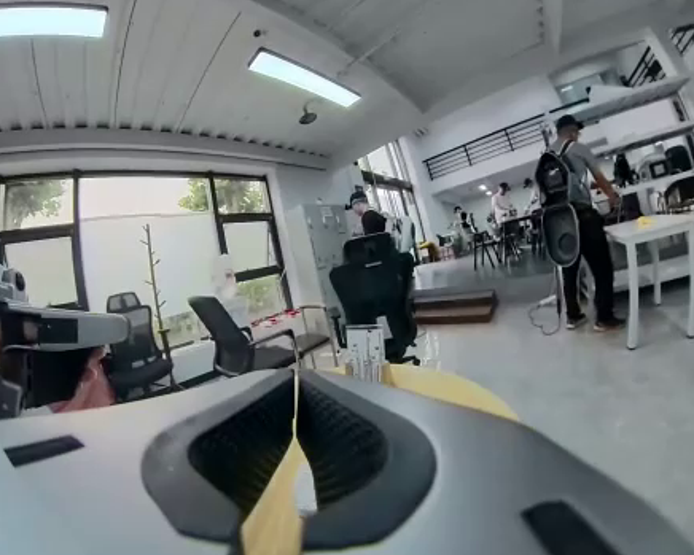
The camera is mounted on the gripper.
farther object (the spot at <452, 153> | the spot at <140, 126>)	The spot at <452, 153>.
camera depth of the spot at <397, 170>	5.00 metres.
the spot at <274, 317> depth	3.04 metres.
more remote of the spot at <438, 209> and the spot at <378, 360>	The spot at <438, 209>.
